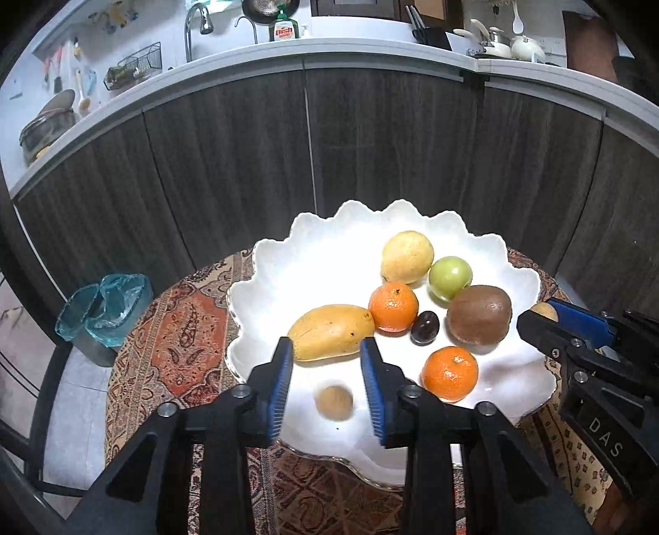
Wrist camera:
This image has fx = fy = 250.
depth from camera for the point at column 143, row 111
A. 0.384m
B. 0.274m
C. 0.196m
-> A
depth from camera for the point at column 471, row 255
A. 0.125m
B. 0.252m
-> B
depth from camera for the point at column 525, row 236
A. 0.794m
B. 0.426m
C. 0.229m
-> B
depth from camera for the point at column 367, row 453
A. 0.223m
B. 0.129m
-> B
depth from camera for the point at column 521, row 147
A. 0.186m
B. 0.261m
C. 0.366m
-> C
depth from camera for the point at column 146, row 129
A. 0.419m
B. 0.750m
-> A
